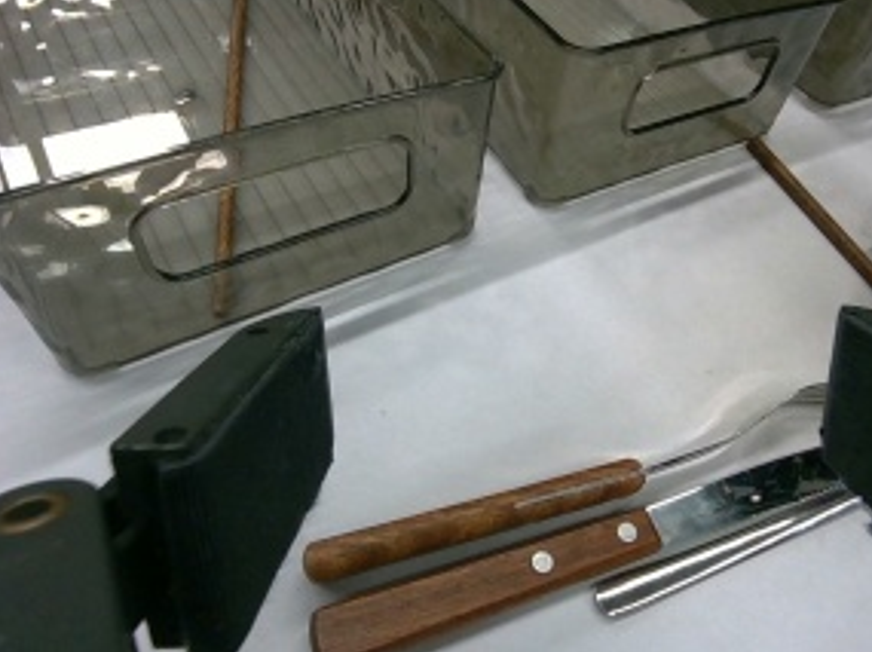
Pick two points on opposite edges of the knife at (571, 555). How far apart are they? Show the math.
Actual span ~ 1.4 cm
Edge pixels: (563, 530), (580, 579)
Span in pixels = sqrt((580 - 563)**2 + (579 - 530)**2) = 52 px
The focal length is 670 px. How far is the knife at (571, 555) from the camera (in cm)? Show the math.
Depth = focal length * actual span / span in pixels = 670 * 1.4 / 52 = 18.0 cm
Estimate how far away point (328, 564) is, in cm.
17.2
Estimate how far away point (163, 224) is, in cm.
24.7
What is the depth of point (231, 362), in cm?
8.0
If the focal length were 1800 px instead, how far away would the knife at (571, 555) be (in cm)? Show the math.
Depth = focal length * actual span / span in pixels = 1800 * 1.4 / 52 = 48.5 cm
